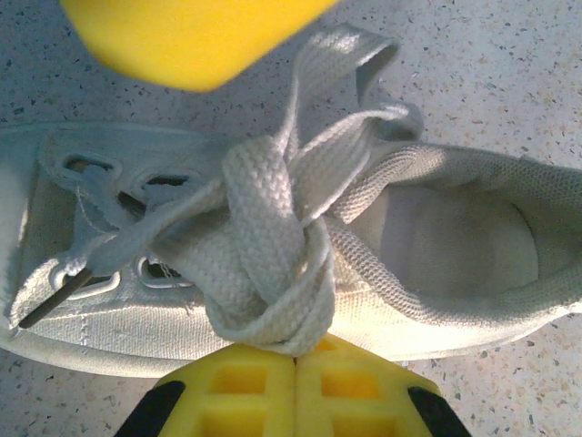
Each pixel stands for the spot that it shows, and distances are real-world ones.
Straight-line distance, point (426,253) to point (215,386): 0.125 m.
Of point (545,299) and point (370,384), the camera is farther from point (545,299).
Looking at point (426,253) and point (151,218), the one further back is point (426,253).
Point (545,299) lies at a distance from point (151,218) of about 0.104 m.
Between point (215,386) and point (103,357), the one lying at greater depth is point (103,357).
The z-distance from the camera to point (427,182) is 0.115 m.
